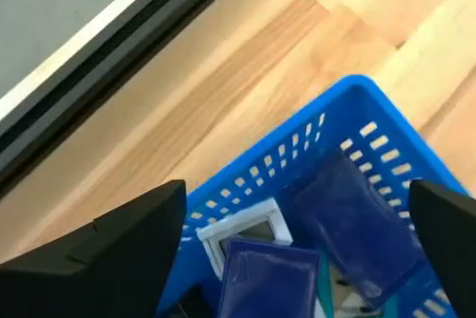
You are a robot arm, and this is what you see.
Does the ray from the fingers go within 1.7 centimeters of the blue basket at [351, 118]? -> no
